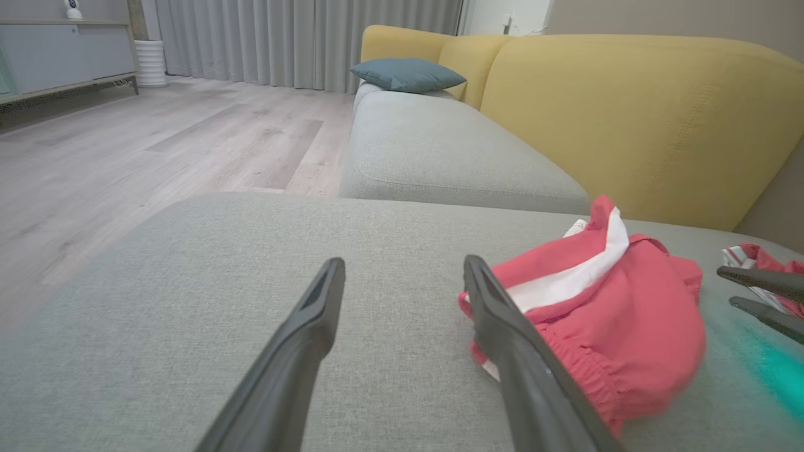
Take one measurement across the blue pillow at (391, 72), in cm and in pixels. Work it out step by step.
Real span ≈ 64.0 cm
Endpoints: (351, 68), (465, 80)
Span in pixels = √((465 − 351)² + (80 − 68)²) = 115 px
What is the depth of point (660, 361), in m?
0.175
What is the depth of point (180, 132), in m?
1.674
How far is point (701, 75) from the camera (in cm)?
52.3
